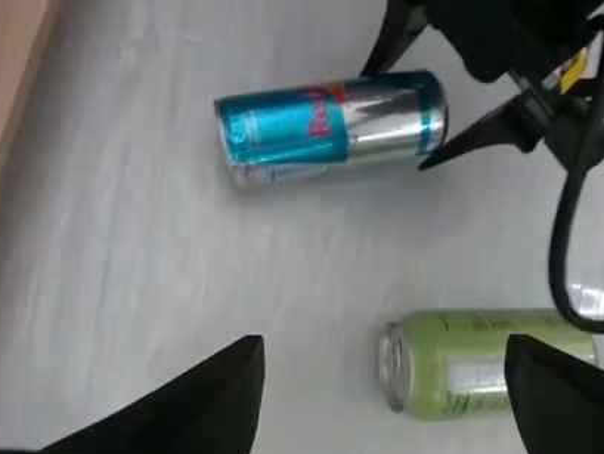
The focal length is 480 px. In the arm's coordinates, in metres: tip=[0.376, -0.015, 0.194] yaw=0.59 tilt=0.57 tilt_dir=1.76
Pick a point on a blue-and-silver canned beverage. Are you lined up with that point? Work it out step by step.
Blue-and-silver canned beverage: at (313, 127)
Spot straight below the gripper: (276, 356)
Error right in the picture: about 0.010 m
Error up in the picture: about 0.123 m
Picture right, in the arm's axes = (cos(yaw), sin(yaw)) = (cos(0.59), sin(0.59)) = (0.831, 0.556)
Picture up, in the arm's axes = (-sin(yaw), cos(yaw)) = (-0.556, 0.831)
Move = error right * picture right + error up * picture up = 0.010 * (0.831, 0.556) + 0.123 * (-0.556, 0.831) = (-0.060, 0.108) m
New position = tip + move = (0.376, -0.015) + (-0.060, 0.108) = (0.316, 0.093) m
Distance to move = sqrt((-0.060)^2 + 0.108^2) = 0.124 m
Lined up (within 0.02 m)? 0.124 >= 0.02, so no
